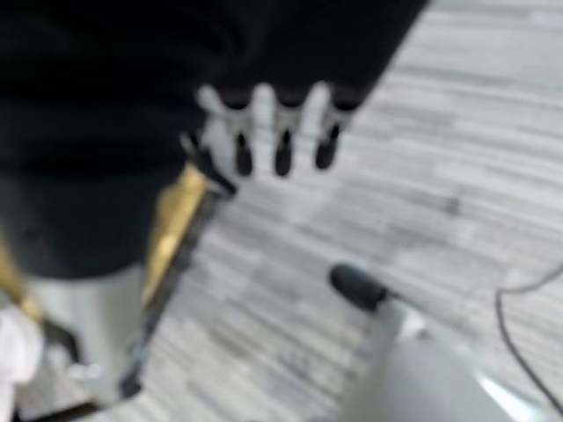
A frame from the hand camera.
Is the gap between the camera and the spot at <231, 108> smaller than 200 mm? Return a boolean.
true

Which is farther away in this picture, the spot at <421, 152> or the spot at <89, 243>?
the spot at <421, 152>

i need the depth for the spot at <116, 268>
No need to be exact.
93 mm

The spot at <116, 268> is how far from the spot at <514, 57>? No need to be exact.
906 mm

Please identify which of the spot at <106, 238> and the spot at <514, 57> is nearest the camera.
the spot at <106, 238>

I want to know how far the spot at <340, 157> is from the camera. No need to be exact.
700 mm

